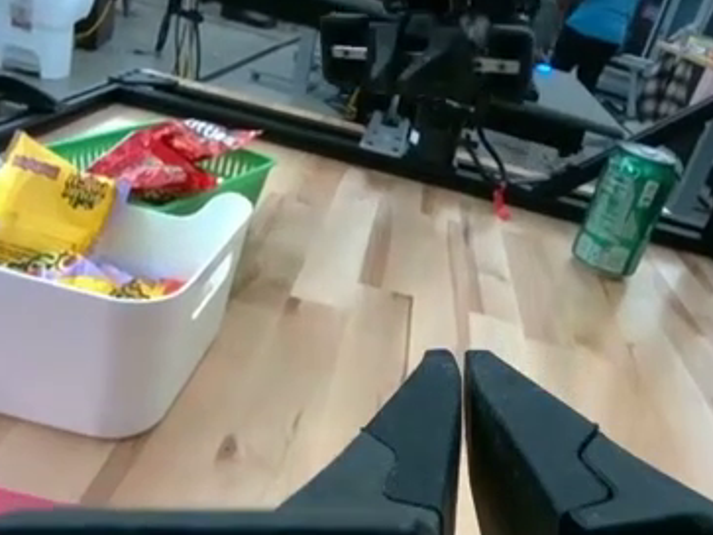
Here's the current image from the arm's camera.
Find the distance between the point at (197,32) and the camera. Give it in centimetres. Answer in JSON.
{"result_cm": 122.2}
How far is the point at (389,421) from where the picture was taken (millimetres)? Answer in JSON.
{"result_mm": 77}
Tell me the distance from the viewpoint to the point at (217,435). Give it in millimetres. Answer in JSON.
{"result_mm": 318}
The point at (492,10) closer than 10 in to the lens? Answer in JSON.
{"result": false}
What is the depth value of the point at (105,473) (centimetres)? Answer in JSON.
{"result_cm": 28.5}
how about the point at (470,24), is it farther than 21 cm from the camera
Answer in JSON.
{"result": true}
